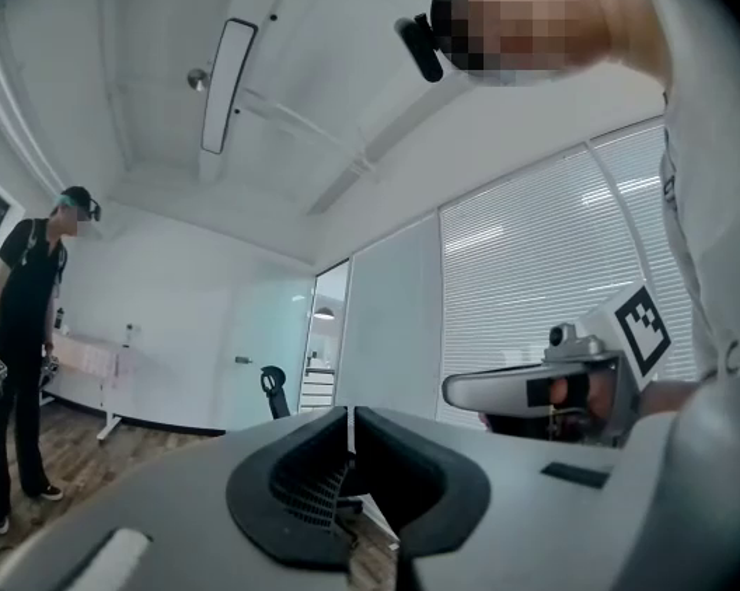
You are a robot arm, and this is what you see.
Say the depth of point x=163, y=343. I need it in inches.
66.4 inches
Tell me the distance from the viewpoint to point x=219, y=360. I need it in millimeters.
2069 millimeters
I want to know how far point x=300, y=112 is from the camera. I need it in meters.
1.730 meters
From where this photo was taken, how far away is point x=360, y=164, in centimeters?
230.8 centimeters
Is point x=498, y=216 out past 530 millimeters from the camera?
yes
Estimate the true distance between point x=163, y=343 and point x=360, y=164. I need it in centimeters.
312.2 centimeters
